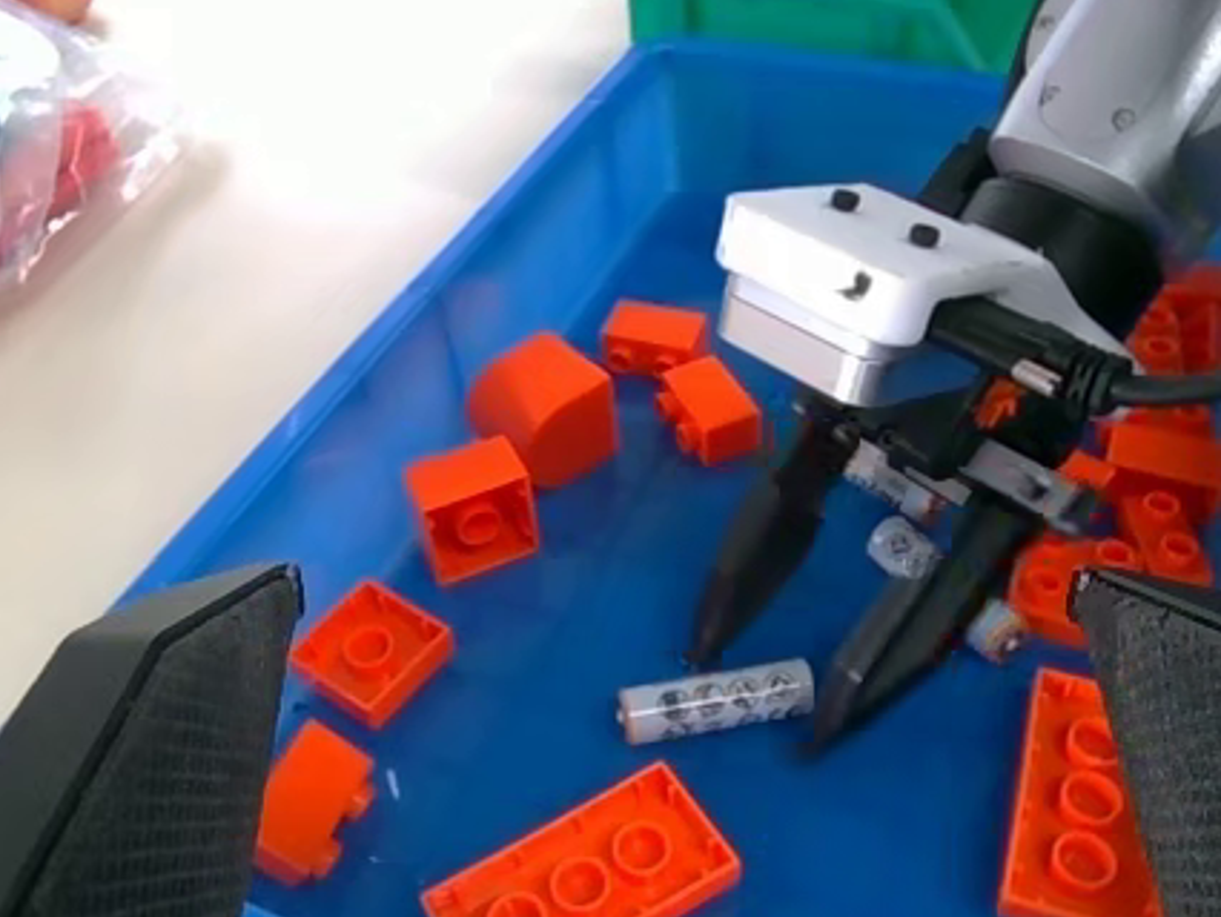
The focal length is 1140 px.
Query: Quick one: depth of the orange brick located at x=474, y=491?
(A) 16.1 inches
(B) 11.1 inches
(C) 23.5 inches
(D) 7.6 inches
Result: (B)
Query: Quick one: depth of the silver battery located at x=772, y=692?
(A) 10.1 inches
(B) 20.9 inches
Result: (A)
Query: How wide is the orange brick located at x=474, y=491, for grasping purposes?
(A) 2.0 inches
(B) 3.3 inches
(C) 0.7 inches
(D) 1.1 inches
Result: (D)
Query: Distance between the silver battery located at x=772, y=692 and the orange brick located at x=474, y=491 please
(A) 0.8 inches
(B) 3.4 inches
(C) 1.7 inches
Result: (B)
